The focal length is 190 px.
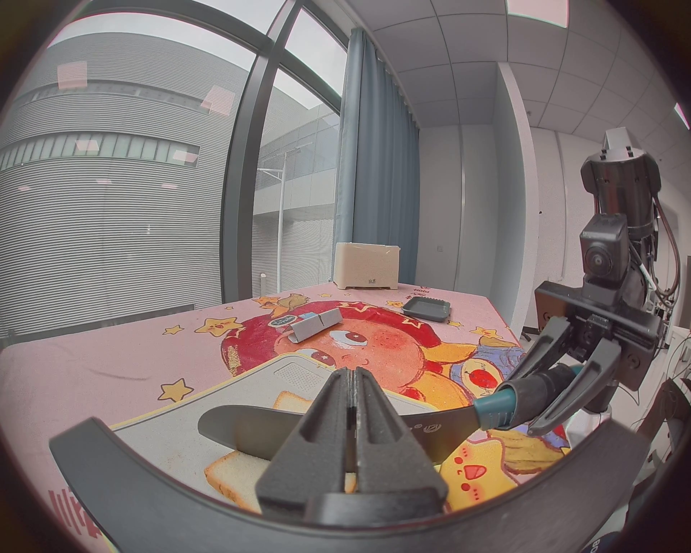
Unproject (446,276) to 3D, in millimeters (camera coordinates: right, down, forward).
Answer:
(1397, 15, 2396)

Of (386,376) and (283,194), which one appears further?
(283,194)

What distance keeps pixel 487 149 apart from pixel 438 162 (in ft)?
2.38

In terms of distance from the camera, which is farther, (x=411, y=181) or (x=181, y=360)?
(x=411, y=181)

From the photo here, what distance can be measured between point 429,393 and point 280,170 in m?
1.08

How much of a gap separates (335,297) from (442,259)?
2.34 m

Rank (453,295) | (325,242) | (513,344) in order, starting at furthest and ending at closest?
1. (325,242)
2. (453,295)
3. (513,344)

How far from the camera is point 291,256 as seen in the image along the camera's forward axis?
1.06m

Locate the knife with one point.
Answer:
(245, 432)

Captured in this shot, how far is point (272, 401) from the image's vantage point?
5.72 inches

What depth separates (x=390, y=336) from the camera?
306 mm

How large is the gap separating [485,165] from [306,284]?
8.892ft

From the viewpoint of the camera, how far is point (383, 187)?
1416 mm

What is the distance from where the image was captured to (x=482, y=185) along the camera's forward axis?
1.98m

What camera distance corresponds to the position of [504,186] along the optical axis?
167.4 centimetres

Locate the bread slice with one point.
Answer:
(231, 475)

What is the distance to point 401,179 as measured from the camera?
5.923 ft

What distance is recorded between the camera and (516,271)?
133.0 centimetres

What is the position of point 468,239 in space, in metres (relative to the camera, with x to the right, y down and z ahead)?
(1.632, -0.470, 2.181)
